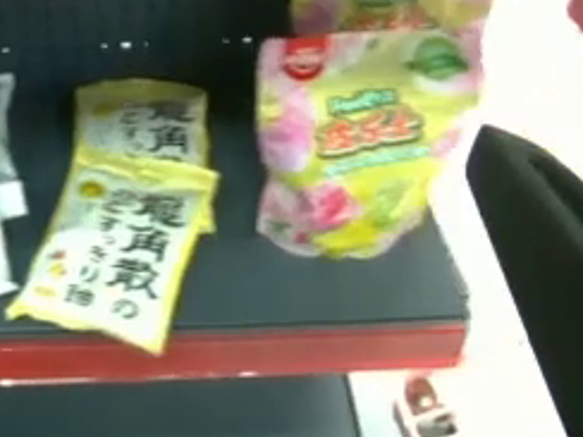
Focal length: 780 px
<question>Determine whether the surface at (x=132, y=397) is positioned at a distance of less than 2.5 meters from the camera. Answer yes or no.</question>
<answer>yes</answer>
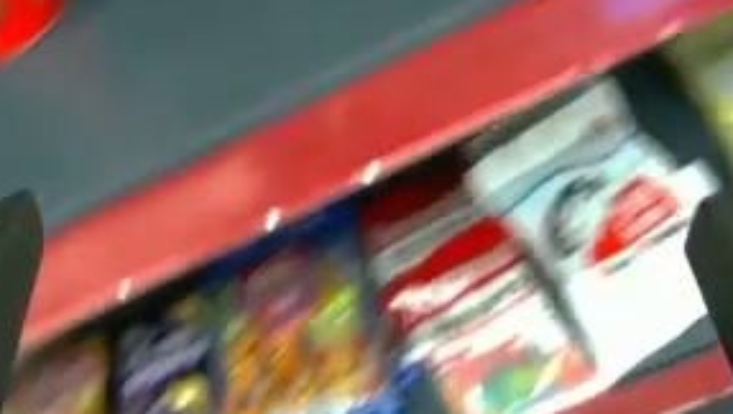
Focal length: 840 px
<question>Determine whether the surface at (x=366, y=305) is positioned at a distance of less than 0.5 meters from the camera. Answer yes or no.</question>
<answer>no</answer>
